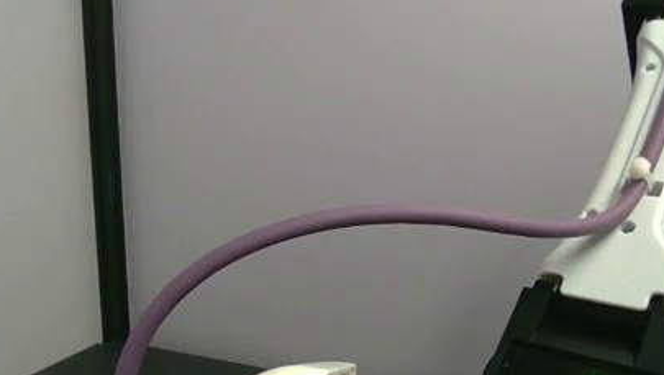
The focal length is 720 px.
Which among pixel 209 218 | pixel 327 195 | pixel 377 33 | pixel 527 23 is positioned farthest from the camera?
pixel 209 218

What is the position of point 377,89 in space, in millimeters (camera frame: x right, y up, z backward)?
(57, 117, -866)

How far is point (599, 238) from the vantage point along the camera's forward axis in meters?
0.277

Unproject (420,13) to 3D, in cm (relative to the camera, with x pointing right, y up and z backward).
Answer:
(10.4, 20.0, -83.2)

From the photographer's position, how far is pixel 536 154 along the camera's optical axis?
79.8cm

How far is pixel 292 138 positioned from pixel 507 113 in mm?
276

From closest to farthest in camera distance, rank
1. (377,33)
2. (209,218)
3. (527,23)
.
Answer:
1. (527,23)
2. (377,33)
3. (209,218)

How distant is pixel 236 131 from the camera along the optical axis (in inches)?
37.63

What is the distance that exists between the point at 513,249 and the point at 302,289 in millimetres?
288

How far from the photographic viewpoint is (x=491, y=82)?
0.809m

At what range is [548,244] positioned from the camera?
80.1 cm

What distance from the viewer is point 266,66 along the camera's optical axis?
36.35 inches

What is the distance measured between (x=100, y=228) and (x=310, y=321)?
0.333 meters

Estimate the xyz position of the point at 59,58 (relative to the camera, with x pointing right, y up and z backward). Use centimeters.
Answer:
(-34.7, 16.5, -96.0)

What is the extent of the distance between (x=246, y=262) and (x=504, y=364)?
28.92 inches

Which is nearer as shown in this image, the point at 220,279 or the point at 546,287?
the point at 546,287

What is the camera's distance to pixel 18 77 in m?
0.901

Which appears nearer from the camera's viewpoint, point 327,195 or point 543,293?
point 543,293

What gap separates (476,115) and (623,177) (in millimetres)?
539

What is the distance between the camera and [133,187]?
1040mm

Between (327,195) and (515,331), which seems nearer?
(515,331)

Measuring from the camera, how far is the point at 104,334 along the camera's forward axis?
106.8 cm

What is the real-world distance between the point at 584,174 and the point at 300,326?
42.0 centimetres
